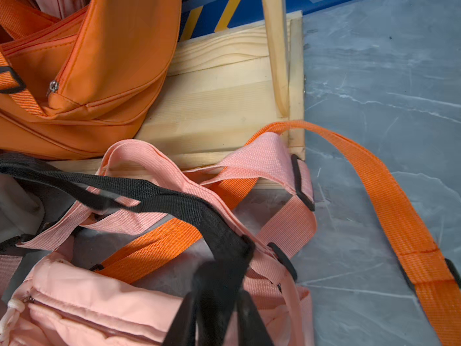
Q: Estimate the distance from the fingertips to the orange strap at column 421, row 258.
[A] 14.6 in
[B] 66.2 in
[C] 31.1 in
[D] 6.9 in
A: D
